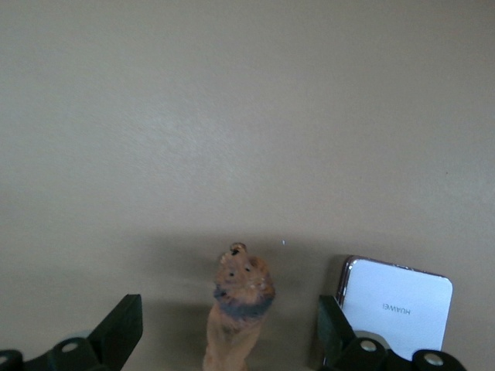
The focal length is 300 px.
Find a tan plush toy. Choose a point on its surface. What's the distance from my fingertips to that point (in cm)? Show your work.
Where the fingertips would meet: at (231, 302), depth ~ 16.4 cm
Tan plush toy: at (244, 291), depth ~ 15.6 cm
Forward = object depth - fingertip depth = 15.6 - 16.4 = -0.8 cm
Right of the fingertips ~ 0.8 cm
Down from the fingertips ~ -0.8 cm
Straight-line distance = sqrt(forward**2 + right**2 + down**2) = sqrt((-0.8)**2 + 0.8**2 + (-0.8)**2) = 1.4 cm
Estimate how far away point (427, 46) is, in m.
0.22
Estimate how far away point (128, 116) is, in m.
0.21
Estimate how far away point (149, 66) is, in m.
0.21
